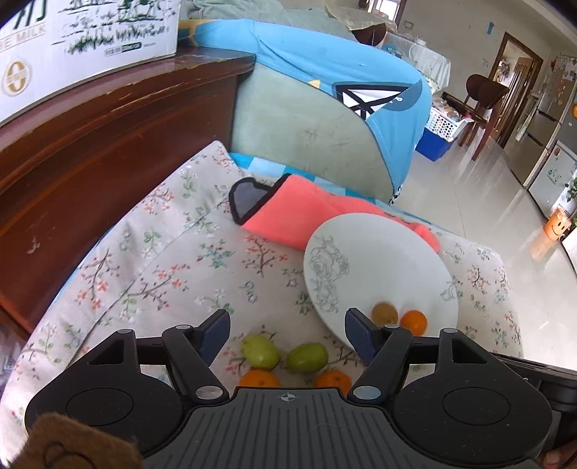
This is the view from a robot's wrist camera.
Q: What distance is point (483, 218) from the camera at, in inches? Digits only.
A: 48.8
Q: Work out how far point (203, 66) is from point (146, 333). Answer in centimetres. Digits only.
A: 29.8
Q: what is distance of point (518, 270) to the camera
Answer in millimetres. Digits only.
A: 1019
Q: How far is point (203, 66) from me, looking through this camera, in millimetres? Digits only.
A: 255
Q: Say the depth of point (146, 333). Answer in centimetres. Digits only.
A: 21.3
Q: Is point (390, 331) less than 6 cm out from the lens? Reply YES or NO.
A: NO
